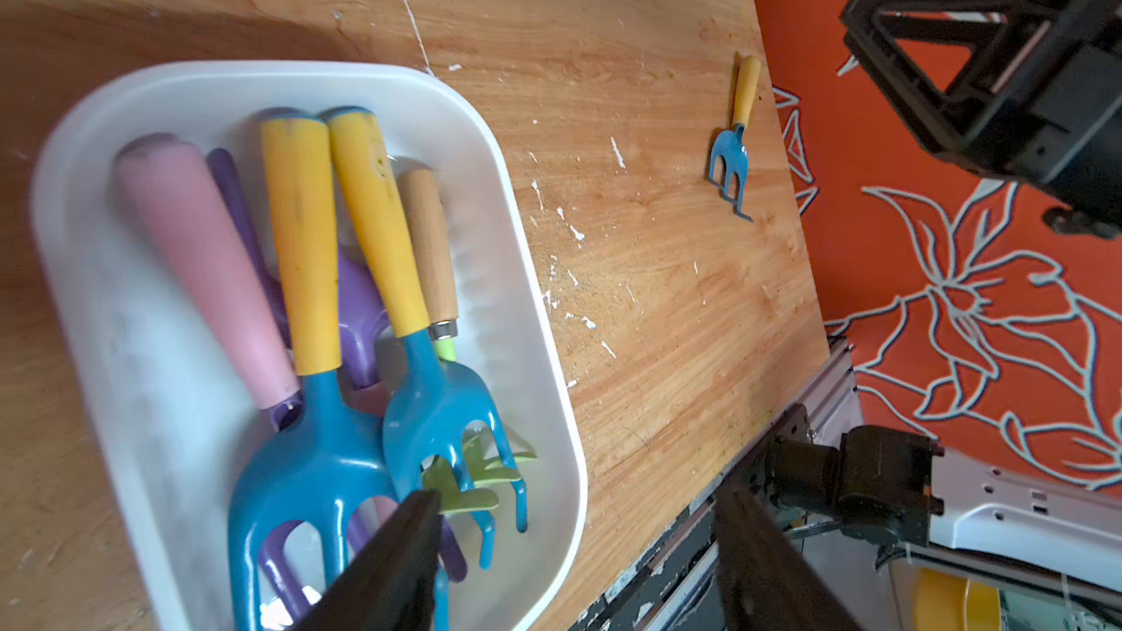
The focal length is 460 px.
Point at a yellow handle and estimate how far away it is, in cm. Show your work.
Pixel: (297, 145)
Endpoints: (293, 117), (318, 372)
Span in pixels = √((318 - 293)² + (372 - 117)²) = 256 px
Physical span ≈ 9.9 cm
Depth = focal length × physical span / span in pixels = 460 × 9.9 / 256 = 17.8 cm
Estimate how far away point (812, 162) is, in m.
0.721
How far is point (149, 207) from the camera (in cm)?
16.5
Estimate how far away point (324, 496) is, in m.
0.185
